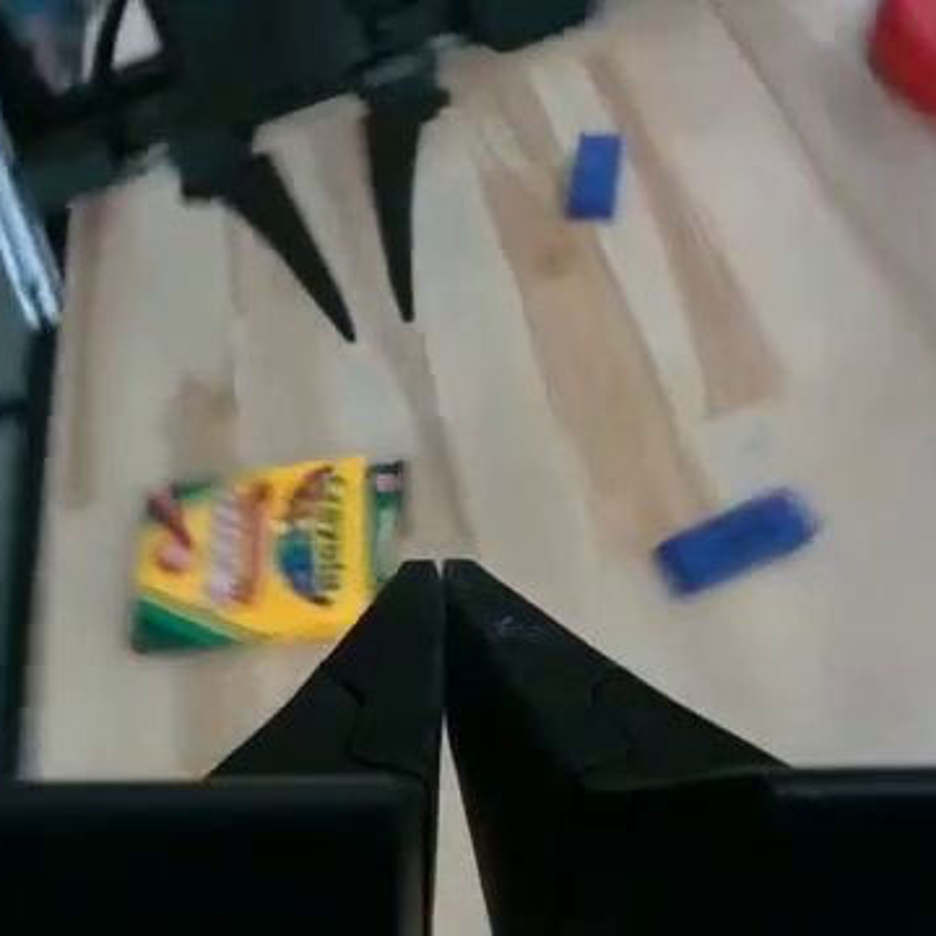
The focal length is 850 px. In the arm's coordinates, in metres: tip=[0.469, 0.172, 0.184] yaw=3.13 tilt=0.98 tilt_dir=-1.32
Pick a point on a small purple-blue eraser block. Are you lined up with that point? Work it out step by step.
Small purple-blue eraser block: at (760, 529)
Where the gripper would land if it went straight down: (631, 843)
Offset right in the picture ≈ 0.058 m
Offset up in the picture ≈ 0.096 m
Picture right, in the arm's axes = (cos(yaw), sin(yaw)) = (cos(3.13), sin(3.13)) = (-1.000, 0.012)
Picture up, in the arm's axes = (-sin(yaw), cos(yaw)) = (-0.012, -1.000)
Move = offset right * picture right + offset up * picture up = 0.058 * (-1.000, 0.012) + 0.096 * (-0.012, -1.000) = (-0.059, -0.095) m
Goal = tip + move = (0.469, 0.172) + (-0.059, -0.095) = (0.410, 0.077) m
Length of the move = sqrt((-0.059)^2 + (-0.095)^2) = 0.112 m
Lined up (within 0.02 m)? 0.112 >= 0.02, so no
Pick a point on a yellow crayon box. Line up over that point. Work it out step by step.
Yellow crayon box: at (263, 555)
Where the gripper would land if it went straight down: (631, 843)
Offset right in the picture ≈ -0.123 m
Offset up in the picture ≈ 0.112 m
Picture right, in the arm's axes = (cos(yaw), sin(yaw)) = (cos(3.13), sin(3.13)) = (-1.000, 0.012)
Picture up, in the arm's axes = (-sin(yaw), cos(yaw)) = (-0.012, -1.000)
Move = offset right * picture right + offset up * picture up = -0.123 * (-1.000, 0.012) + 0.112 * (-0.012, -1.000) = (0.122, -0.113) m
Goal = tip + move = (0.469, 0.172) + (0.122, -0.113) = (0.591, 0.059) m
Length of the move = sqrt(0.122^2 + (-0.113)^2) = 0.166 m
Already lined up (within 0.02 m)? 0.166 >= 0.02, so no
